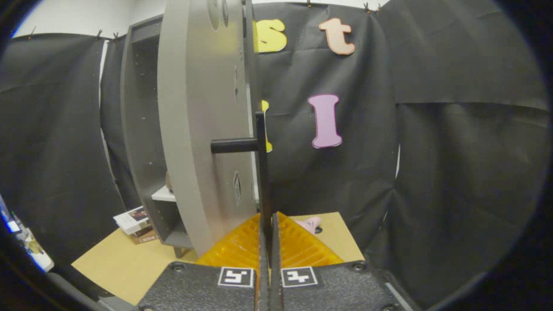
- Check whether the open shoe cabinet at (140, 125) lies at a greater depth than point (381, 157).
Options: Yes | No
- No
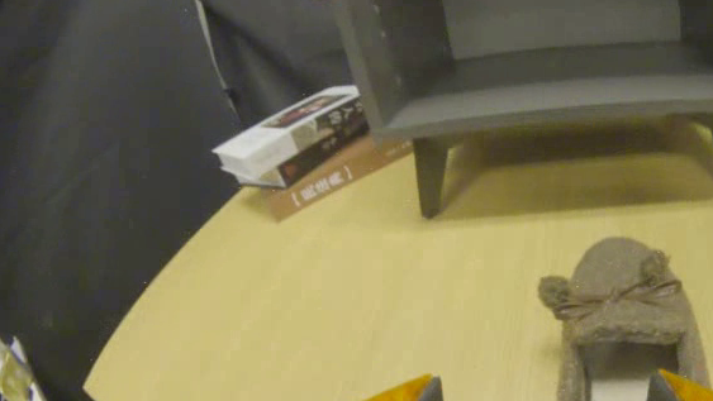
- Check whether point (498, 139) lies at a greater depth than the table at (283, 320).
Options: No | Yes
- Yes
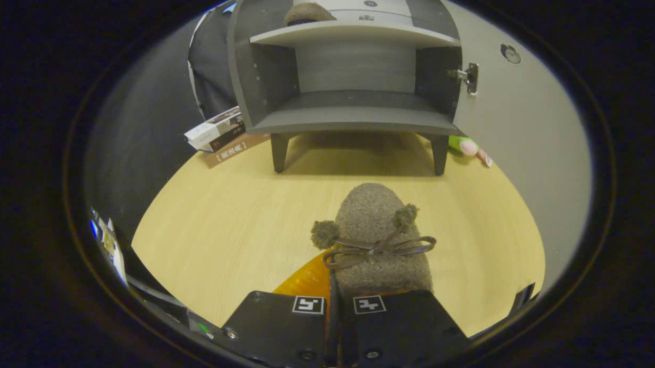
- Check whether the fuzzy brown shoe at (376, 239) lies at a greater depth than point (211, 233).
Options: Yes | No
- No
